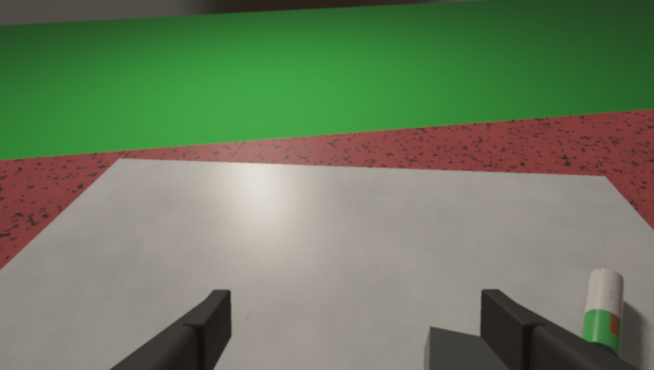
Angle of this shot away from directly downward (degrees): 53 deg
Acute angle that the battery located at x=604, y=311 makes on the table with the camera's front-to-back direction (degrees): 36 deg
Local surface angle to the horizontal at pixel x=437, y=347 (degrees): 0 deg
